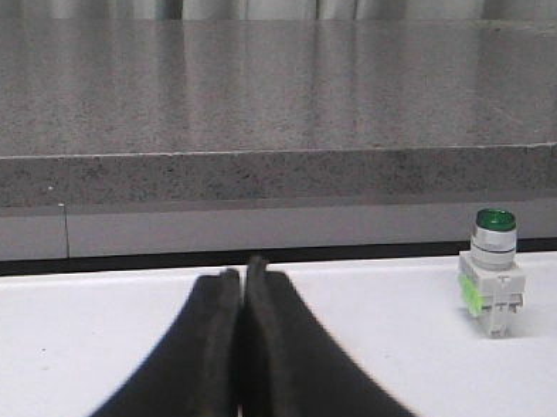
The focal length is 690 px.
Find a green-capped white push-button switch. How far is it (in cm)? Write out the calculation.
Position in the image: (492, 292)
Opposite edges: (491, 209), (491, 336)
Apparent span = 336 - 209 = 127 px
Physical span ≈ 8.4 cm
Depth = focal length × physical span / apparent span = 690 × 8.4 / 127 = 45.6 cm
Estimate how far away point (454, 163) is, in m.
0.528
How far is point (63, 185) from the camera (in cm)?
50.3
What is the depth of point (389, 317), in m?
0.481
